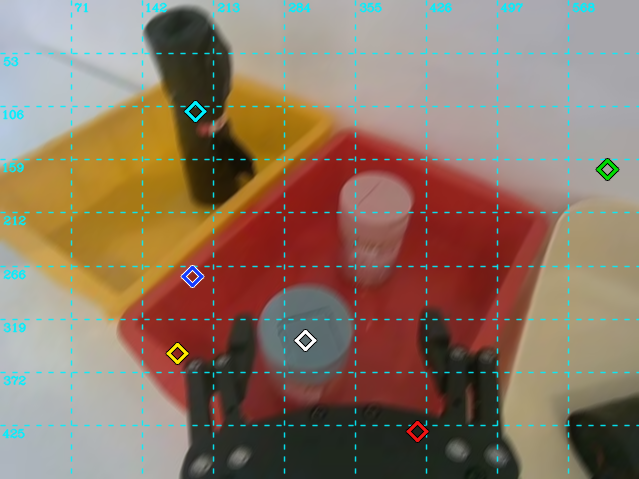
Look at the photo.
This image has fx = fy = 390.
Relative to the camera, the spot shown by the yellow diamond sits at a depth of 26.6 centimeters.
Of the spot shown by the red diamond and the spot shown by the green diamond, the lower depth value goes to the spot shown by the red diamond.
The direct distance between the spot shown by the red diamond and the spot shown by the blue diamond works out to 18.0 centimeters.
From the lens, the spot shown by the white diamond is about 19.9 centimeters away.
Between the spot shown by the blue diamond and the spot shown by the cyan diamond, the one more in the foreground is the spot shown by the blue diamond.
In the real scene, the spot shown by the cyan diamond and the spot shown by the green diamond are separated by 30.3 centimeters, point to point.
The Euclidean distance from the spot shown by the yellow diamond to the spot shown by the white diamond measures 11.6 centimeters.
